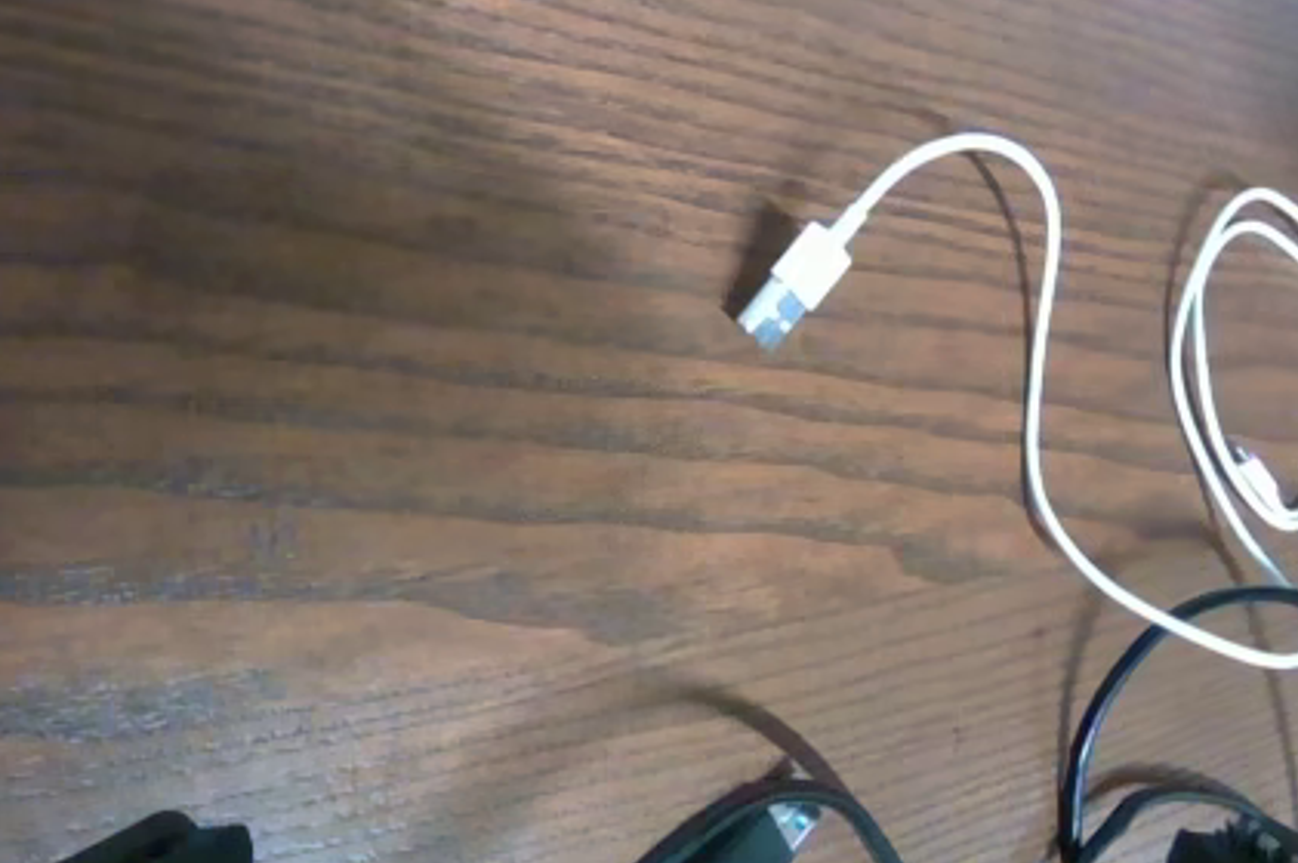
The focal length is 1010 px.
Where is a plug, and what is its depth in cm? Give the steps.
Location: (812, 263)
Endpoints: (752, 338), (836, 235)
Size in pixels = √((836 − 752)² + (338 − 235)²) = 133 px
Actual size ≈ 2.9 cm
Distance = focal length × actual size ÷ size in pixels = 1010 × 2.9 ÷ 133 = 22.0 cm
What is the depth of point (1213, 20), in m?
0.330
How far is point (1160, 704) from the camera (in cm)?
29.0
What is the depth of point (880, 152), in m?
0.239
